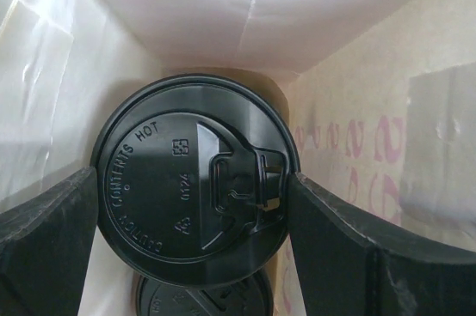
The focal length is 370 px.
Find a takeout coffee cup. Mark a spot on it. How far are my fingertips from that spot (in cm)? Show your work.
Where the fingertips would meet: pixel (191, 177), depth ≈ 14.9 cm
Takeout coffee cup: pixel (166, 171), depth ≈ 14.3 cm
Ahead = object depth − fingertip depth = 14.3 − 14.9 = -0.6 cm
Right of the fingertips ≈ -1.0 cm
Down from the fingertips ≈ -0.3 cm
Distance = √(ahead² + right² + down²) = √((-0.6)² + (-1.0)² + (-0.3)²) = 1.2 cm
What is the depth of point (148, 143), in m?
0.14
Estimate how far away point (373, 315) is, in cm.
7.4
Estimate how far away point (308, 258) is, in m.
0.12
